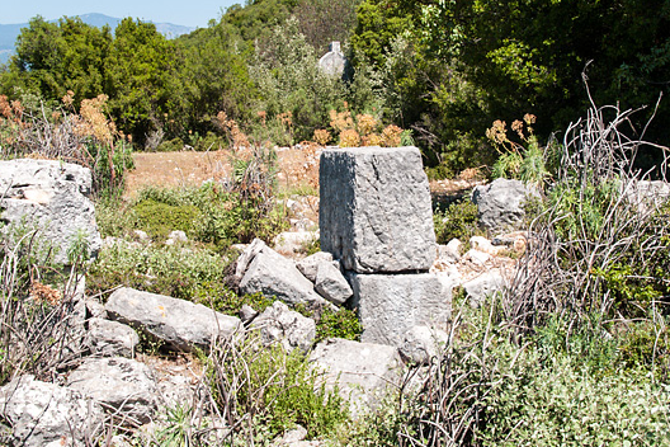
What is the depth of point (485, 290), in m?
5.73
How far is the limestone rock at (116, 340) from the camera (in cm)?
482.0
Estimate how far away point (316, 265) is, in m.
5.89
